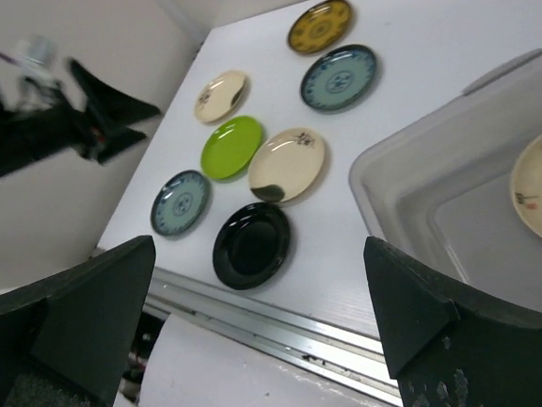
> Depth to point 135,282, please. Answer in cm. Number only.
13.0
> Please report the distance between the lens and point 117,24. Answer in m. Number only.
0.935
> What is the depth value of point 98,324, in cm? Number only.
10.3
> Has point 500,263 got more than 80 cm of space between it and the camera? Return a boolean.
False
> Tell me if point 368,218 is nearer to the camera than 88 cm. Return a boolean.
True
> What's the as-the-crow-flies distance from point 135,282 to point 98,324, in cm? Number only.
2.7
